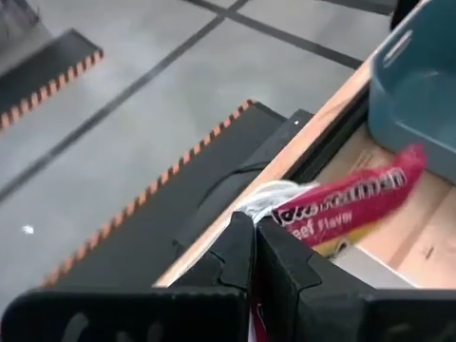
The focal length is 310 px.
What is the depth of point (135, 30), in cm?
201.7
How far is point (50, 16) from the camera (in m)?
2.320
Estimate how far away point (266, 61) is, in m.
1.645
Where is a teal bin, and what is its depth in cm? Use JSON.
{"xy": [449, 100], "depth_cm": 30.4}
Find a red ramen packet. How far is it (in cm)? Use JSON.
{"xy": [330, 217], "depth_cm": 11.6}
